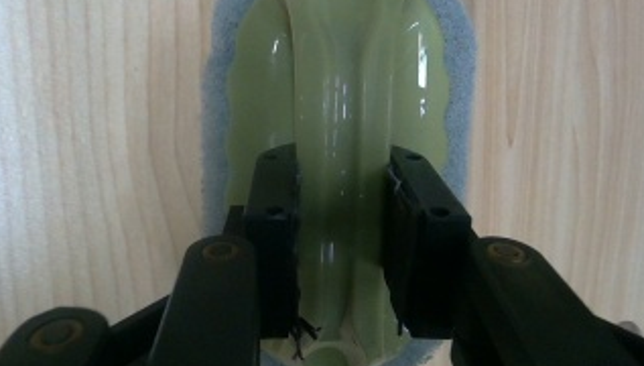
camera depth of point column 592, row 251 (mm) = 270
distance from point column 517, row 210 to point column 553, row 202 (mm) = 27
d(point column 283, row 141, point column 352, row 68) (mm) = 23
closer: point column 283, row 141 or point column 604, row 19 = point column 283, row 141
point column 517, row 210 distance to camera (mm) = 238
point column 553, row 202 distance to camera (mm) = 249
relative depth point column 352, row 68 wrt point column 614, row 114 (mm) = -170
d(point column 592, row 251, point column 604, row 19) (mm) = 132
